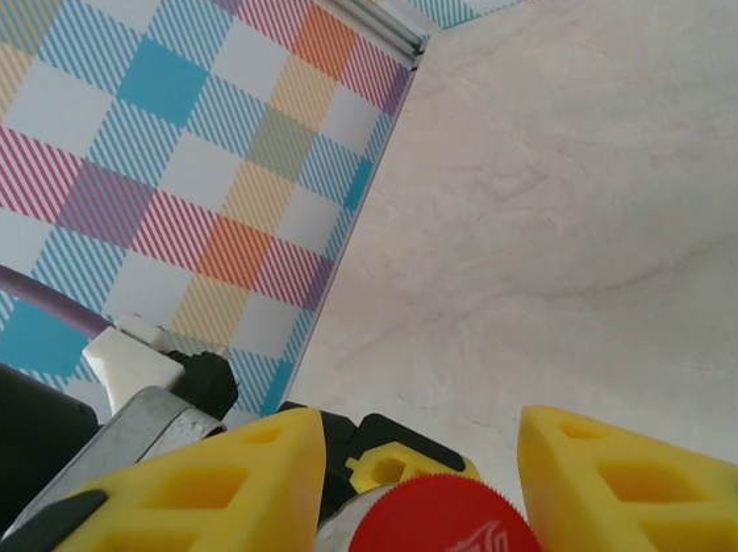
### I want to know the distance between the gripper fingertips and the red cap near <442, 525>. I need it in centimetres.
2

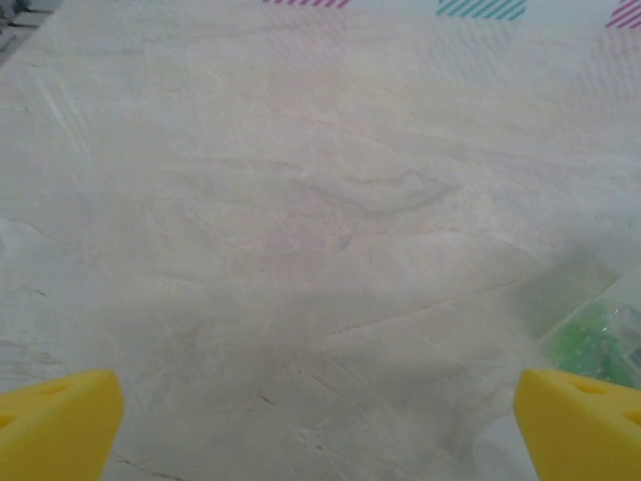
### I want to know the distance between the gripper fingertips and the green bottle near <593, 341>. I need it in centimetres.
16

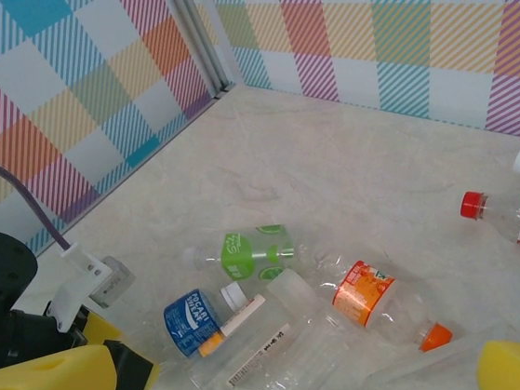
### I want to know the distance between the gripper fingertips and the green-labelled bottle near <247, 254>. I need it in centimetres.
34

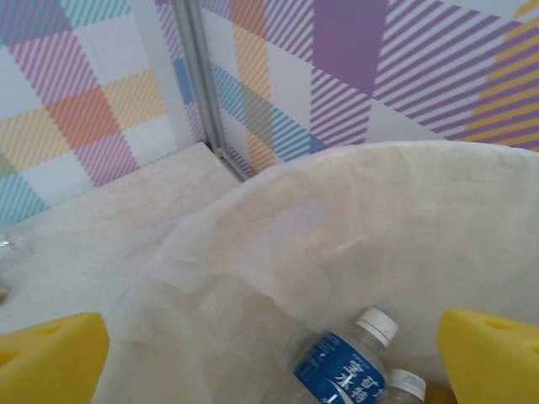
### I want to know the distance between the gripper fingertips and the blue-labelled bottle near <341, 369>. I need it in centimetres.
19

